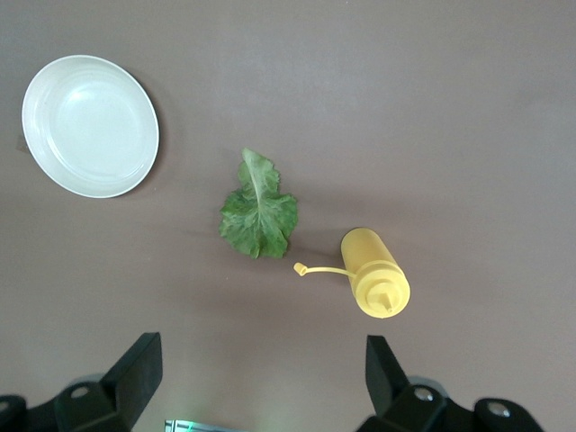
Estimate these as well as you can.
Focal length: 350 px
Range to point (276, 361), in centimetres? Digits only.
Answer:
61.0
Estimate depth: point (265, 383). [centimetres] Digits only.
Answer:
62.3
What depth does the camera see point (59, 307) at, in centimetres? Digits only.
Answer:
59.9
